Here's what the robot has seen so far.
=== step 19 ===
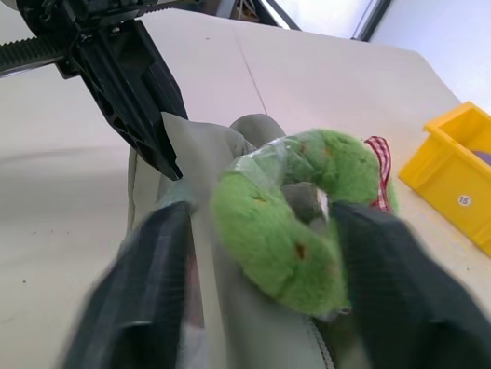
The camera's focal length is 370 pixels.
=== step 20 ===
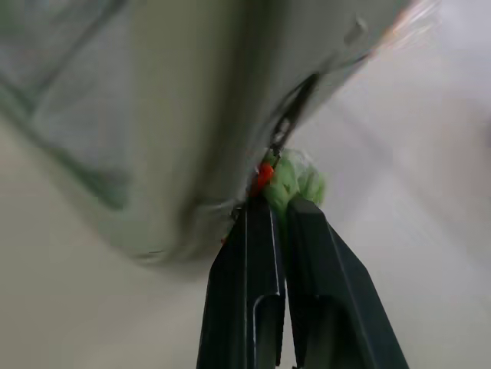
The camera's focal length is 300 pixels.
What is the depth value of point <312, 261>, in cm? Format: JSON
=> {"estimate_cm": 6.4}
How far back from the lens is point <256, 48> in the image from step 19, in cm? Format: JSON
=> {"estimate_cm": 59.3}
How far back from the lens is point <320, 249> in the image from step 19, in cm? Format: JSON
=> {"estimate_cm": 10.2}
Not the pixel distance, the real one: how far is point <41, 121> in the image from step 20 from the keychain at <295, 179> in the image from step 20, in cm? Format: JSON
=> {"estimate_cm": 12.6}
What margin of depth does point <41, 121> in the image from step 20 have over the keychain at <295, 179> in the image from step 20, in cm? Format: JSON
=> {"estimate_cm": 5.5}
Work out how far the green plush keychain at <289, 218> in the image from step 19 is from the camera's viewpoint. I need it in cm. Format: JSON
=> {"estimate_cm": 10.2}
